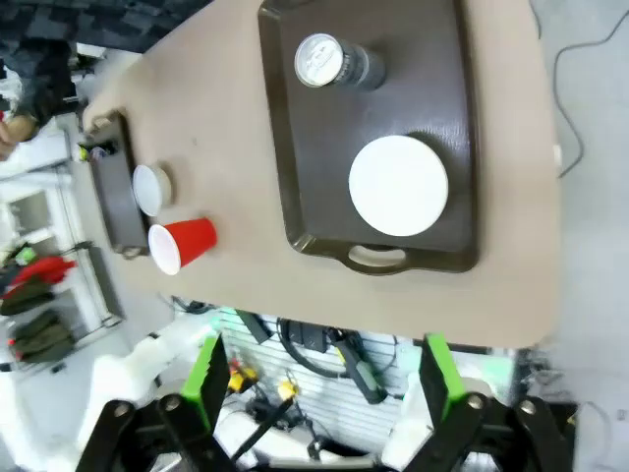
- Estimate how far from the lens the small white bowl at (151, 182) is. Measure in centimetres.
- Around 68.7 cm.
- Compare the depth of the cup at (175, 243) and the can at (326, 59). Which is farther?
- The cup, I'd say.
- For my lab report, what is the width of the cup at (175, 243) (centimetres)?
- Around 8.3 cm, I'd say.
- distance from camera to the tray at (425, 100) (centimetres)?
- The camera is 38.1 cm from the tray at (425, 100).
